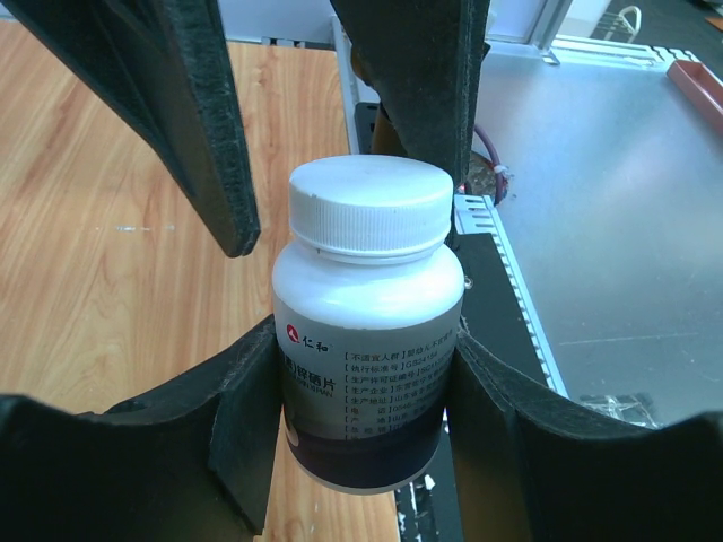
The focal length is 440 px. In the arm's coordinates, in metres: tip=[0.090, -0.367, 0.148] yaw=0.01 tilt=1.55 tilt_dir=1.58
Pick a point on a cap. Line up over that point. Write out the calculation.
Cap: at (377, 206)
Spot straight below the gripper: (366, 329)
Error right in the picture ≈ -0.006 m, ignoring height (the point only appears right of the landing spot because of the viewpoint)
Error up in the picture ≈ -0.012 m, ignoring height (the point only appears above the landing spot because of the viewpoint)
Picture right, in the arm's axes = (cos(yaw), sin(yaw)) = (cos(0.01), sin(0.01)) = (1.000, 0.010)
Picture up, in the arm's axes = (-sin(yaw), cos(yaw)) = (-0.010, 1.000)
Move = error right × picture right + error up × picture up = -0.006 × (1.000, 0.010) + (-0.012) × (-0.010, 1.000) = (-0.006, -0.012) m
New position = tip + move = (0.090, -0.367) + (-0.006, -0.012) = (0.084, -0.379) m
Length of the move = √((-0.006)² + (-0.012)²) = 0.013 m
Lined up before moving (within 0.02 m)? 0.013 < 0.02, so yes
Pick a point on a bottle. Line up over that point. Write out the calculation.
Bottle: at (369, 279)
Spot straight below the gripper: (366, 329)
Error right in the picture ≈ -0.005 m
Error up in the picture ≈ -0.020 m, ignoring height (the point only appears above the landing spot because of the viewpoint)
Picture right, in the arm's axes = (cos(yaw), sin(yaw)) = (cos(0.01), sin(0.01)) = (1.000, 0.010)
Picture up, in the arm's axes = (-sin(yaw), cos(yaw)) = (-0.010, 1.000)
Move = error right × picture right + error up × picture up = -0.005 × (1.000, 0.010) + (-0.020) × (-0.010, 1.000) = (-0.005, -0.020) m
New position = tip + move = (0.090, -0.367) + (-0.005, -0.020) = (0.085, -0.387) m
Length of the move = √((-0.005)² + (-0.020)²) = 0.021 m
Lined up before moving (within 0.02 m)? 0.021 ≥ 0.02, so no
